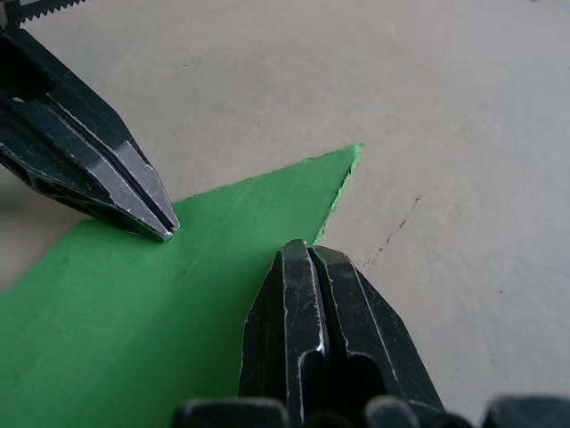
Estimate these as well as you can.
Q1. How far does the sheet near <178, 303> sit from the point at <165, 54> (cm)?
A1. Somewhere around 13.0 cm.

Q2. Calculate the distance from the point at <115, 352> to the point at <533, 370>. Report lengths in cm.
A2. Around 10.8 cm, point to point.

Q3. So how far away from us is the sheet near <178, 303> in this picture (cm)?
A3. About 10.1 cm from the camera.

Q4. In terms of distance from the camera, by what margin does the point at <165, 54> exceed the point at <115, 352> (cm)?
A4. Something like 7.7 cm.

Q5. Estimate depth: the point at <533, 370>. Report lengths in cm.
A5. The depth is 8.5 cm.

